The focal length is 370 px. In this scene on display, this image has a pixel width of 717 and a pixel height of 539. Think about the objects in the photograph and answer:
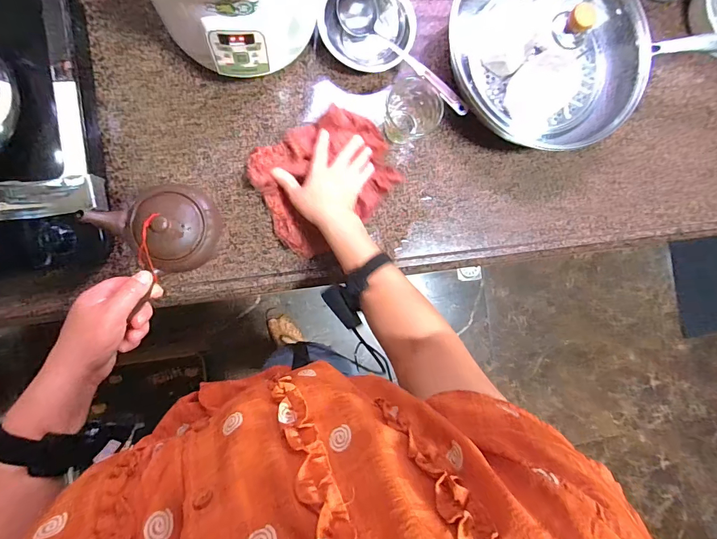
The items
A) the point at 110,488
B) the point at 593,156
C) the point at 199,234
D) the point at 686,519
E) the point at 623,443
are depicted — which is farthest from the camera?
the point at 686,519

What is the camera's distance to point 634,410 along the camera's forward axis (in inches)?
69.16

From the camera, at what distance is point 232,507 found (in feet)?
0.717

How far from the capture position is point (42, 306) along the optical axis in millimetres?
547

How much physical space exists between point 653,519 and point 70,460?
2.446 m

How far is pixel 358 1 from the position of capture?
0.592 metres

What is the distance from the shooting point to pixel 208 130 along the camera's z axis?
58.3 cm

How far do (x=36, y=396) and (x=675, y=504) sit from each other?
102.55 inches

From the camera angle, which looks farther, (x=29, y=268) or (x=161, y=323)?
(x=161, y=323)

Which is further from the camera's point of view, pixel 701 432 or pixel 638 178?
pixel 701 432

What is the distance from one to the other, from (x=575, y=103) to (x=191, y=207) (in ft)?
2.105

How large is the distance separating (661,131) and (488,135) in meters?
0.364

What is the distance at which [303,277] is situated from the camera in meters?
0.605

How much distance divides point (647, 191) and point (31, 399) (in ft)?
3.193

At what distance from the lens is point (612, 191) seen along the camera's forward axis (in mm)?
710

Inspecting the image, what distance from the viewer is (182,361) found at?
1322mm

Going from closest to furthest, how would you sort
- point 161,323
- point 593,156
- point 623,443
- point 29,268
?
point 29,268 → point 593,156 → point 161,323 → point 623,443

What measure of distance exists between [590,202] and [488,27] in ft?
1.189

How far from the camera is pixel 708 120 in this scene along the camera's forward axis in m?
0.745

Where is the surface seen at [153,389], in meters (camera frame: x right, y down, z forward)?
(-0.715, 0.417, 1.310)

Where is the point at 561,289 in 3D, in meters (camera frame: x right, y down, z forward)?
(0.877, 0.083, 1.623)

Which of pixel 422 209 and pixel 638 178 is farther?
pixel 638 178

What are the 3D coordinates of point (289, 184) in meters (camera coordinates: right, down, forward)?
(-0.104, -0.128, 0.560)
